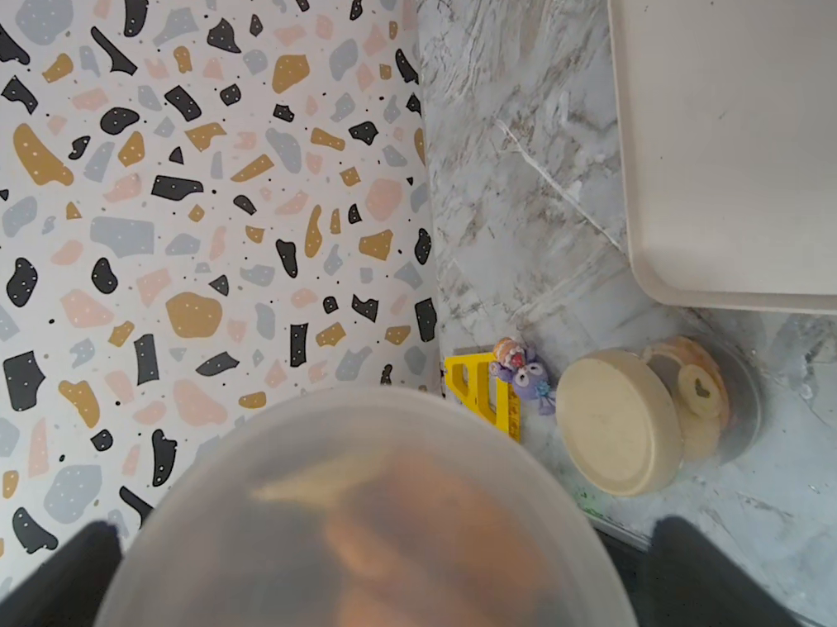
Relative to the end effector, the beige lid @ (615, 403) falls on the right.
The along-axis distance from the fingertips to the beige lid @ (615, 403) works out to 20 centimetres.
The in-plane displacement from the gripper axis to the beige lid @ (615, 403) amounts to 14 centimetres right and 15 centimetres down.
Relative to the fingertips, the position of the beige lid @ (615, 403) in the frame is higher.
